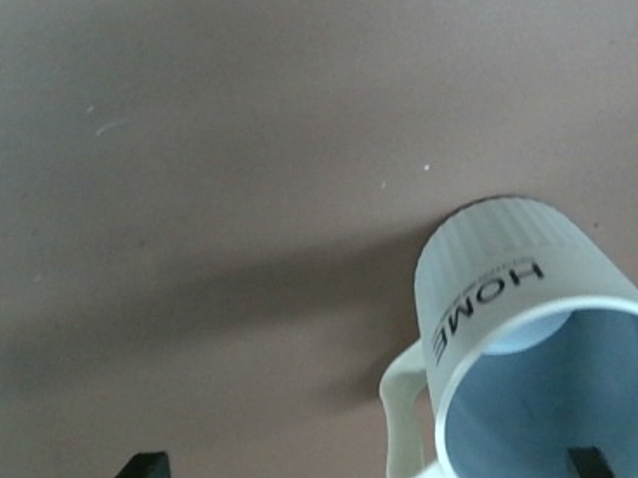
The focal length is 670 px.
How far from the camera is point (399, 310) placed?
289 mm

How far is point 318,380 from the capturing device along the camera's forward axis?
30.4 cm

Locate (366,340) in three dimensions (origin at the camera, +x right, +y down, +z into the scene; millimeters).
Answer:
(21, 44, 295)

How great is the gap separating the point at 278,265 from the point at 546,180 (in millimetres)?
115

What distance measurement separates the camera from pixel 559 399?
25.6 centimetres

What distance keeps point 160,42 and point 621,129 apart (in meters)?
0.178

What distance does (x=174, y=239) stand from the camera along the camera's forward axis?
27.9 cm

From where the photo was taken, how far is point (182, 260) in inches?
11.14

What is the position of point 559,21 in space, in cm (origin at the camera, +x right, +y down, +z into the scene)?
(8.9, -8.1, 23.7)

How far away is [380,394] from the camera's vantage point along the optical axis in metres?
0.307

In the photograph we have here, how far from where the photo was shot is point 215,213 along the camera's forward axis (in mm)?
274

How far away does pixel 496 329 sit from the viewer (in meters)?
0.186

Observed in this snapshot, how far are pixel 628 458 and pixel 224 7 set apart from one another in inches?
8.22

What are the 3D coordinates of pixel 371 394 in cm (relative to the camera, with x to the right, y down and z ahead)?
(2.4, 7.0, 30.7)

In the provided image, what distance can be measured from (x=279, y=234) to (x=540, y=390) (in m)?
0.123

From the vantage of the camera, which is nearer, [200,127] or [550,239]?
[550,239]

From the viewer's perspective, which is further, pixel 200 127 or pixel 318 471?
pixel 318 471

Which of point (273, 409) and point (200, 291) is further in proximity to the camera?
point (273, 409)

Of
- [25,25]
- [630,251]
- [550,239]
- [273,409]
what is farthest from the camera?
[273,409]

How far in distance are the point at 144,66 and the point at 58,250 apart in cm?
8.4

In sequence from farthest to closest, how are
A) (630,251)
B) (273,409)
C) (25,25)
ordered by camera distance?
(273,409), (630,251), (25,25)

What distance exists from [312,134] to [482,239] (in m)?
0.077

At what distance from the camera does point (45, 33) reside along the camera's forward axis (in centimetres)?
24.9
